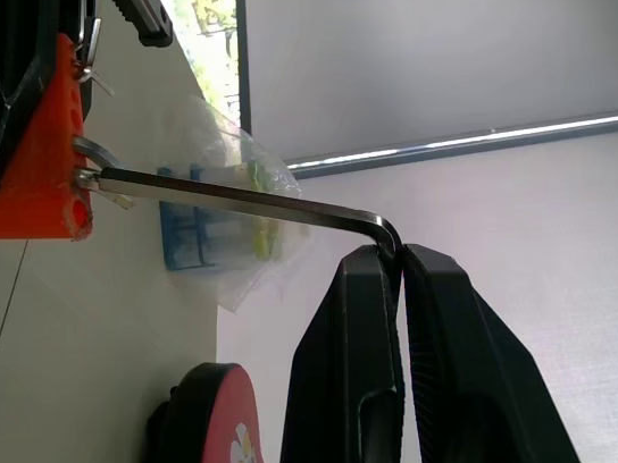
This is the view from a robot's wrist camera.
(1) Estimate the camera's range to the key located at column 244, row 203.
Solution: 9.9cm.
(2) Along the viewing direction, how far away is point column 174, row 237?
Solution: 50.0cm.
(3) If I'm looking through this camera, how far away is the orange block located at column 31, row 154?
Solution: 9.7cm.
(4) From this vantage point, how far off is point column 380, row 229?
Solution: 9.4cm.
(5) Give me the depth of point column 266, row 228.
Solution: 50.4cm.
